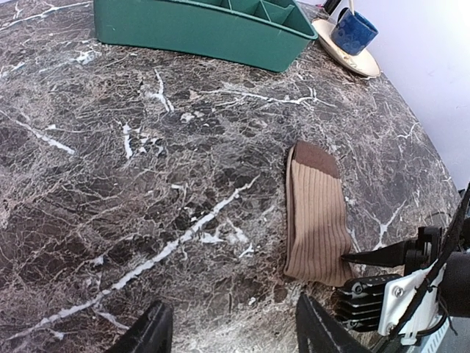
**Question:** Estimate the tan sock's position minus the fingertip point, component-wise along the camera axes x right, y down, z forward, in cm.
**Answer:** (9.2, 1.1, 15.6)

